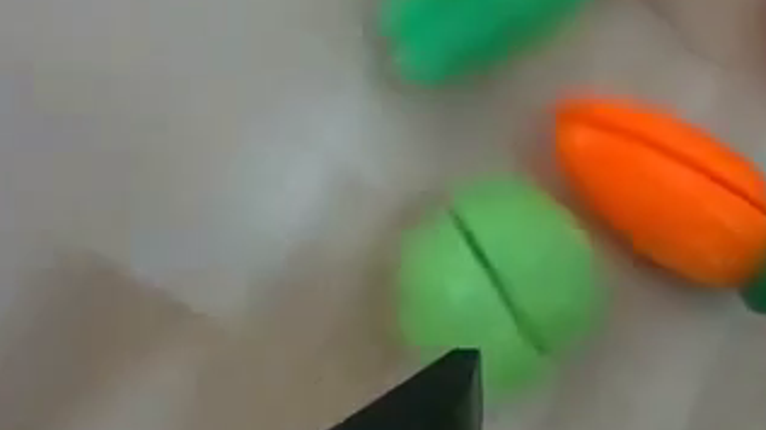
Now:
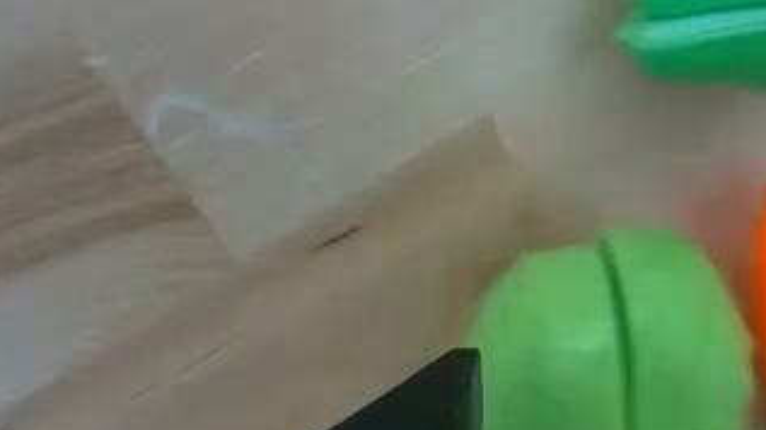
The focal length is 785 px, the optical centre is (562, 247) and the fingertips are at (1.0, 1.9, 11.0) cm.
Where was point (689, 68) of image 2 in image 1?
[440, 68]
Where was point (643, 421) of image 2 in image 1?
[525, 304]
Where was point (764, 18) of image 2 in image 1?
[461, 14]
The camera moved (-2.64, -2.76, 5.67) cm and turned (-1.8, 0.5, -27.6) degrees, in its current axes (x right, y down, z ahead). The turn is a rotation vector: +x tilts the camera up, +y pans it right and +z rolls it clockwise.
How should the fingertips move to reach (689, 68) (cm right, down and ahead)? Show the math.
Same point in image 1: (440, 68)
Lens distortion: small
Without the rotation = (440, 68) rotated by (1.8, -0.5, 27.6) degrees = (536, 4)
Disparity in x = 536 - 689 = -153 px
Pixels from centre = 536 - 562 = -26 px
Depth = (focal length * move right - pixels from centre * move ahead) / disparity = (785 * (-2.64) - (-26) * 5.67) / (-153) = (-2072.4 - (-147.42)) / (-153) = -1924.98 / (-153) = 12.6 cm
Right of the camera = (x - centre x) * depth / focal length = (689 - 562) * 12.6 / 785 = 2.0 cm
Down from the camera = (y - centre y) * depth / focal length = (68 - 247) * 12.6 / 785 = -2.9 cm
From the fingertips = (right, down, depth) - fingertips = (2.0, -2.9, 12.6) - (1.0, 1.9, 11.0) = (1.0, -4.8, 1.6) cm
Between the fingers? no
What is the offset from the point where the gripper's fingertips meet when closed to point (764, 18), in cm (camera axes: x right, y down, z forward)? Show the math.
Same point in image 1: (461, 14)
Lens distortion: small
Without the rotation = (461, 14) rotated by (1.8, -0.5, 27.6) degrees = (580, -35)
Disparity in x = 580 - 764 = -184 px
Pixels from centre = 580 - 562 = 18 px
Depth = (focal length * move right - pixels from centre * move ahead) / disparity = (785 * (-2.64) - 18 * 5.67) / (-184) = (-2072.4 - 102.06) / (-184) = -2174.46 / (-184) = 11.8 cm
Right of the camera = (x - centre x) * depth / focal length = (764 - 562) * 11.8 / 785 = 3.0 cm
Down from the camera = (y - centre y) * depth / focal length = (18 - 247) * 11.8 / 785 = -3.4 cm
From the fingertips = (right, down, depth) - fingertips = (3.0, -3.4, 11.8) - (1.0, 1.9, 11.0) = (2.0, -5.3, 0.8) cm
Between the fingers? no
